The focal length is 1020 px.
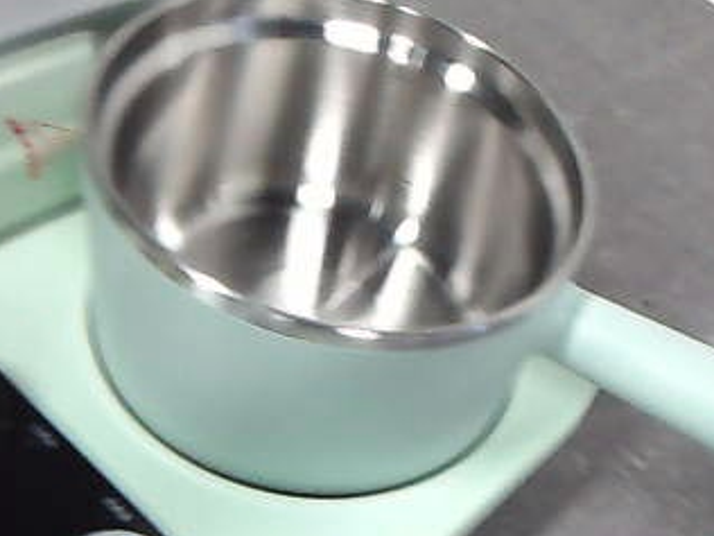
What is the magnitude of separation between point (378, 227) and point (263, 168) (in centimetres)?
4.7

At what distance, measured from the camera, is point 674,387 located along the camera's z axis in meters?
0.315

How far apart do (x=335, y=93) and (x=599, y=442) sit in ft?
0.626

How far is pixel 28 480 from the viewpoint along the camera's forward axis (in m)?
0.320

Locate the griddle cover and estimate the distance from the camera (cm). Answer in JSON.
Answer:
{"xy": [41, 141], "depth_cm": 37.3}

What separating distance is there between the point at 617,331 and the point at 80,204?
203 millimetres

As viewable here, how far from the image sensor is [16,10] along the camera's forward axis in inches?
13.89

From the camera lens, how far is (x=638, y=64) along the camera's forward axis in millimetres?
649

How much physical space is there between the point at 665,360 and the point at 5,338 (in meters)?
0.215

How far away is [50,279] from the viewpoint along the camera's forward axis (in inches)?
14.71

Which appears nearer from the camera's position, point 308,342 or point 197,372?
point 308,342

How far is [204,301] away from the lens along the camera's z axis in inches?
11.19

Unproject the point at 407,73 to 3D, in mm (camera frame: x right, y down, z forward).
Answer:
(19, -70, 373)

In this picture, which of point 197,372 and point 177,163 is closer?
point 197,372

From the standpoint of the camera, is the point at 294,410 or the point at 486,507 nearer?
the point at 294,410

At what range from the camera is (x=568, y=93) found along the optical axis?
612 millimetres

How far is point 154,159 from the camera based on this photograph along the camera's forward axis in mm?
343

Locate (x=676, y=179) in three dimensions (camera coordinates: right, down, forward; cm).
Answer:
(18.5, -5.2, 57.7)
